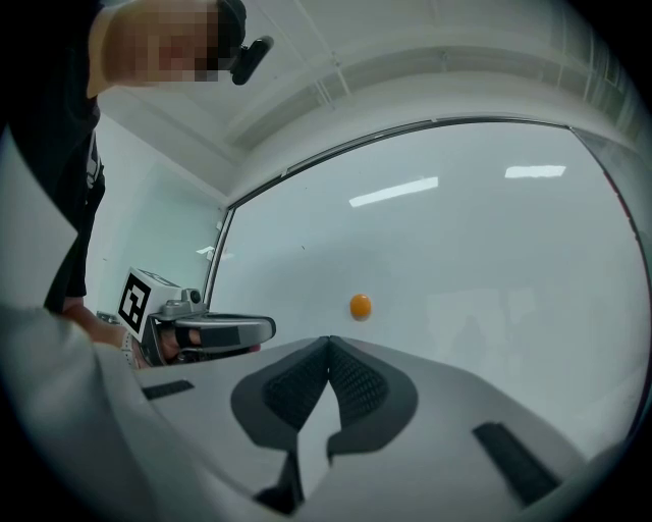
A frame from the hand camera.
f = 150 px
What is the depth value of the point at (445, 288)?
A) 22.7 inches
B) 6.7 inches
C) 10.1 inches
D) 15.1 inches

B

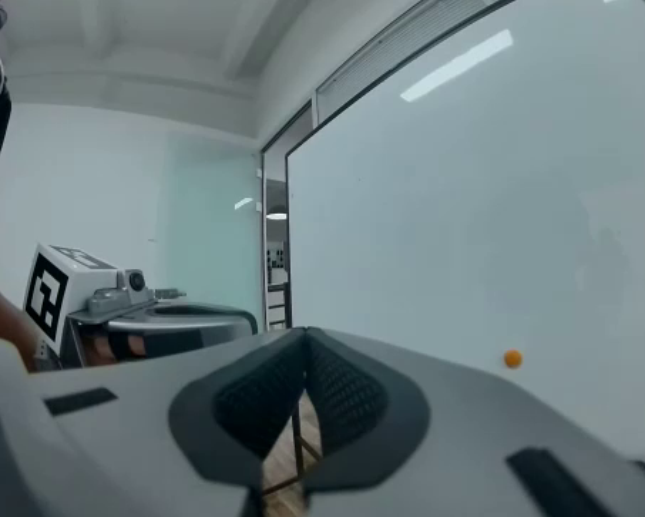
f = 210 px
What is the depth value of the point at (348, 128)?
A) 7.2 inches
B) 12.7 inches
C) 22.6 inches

C

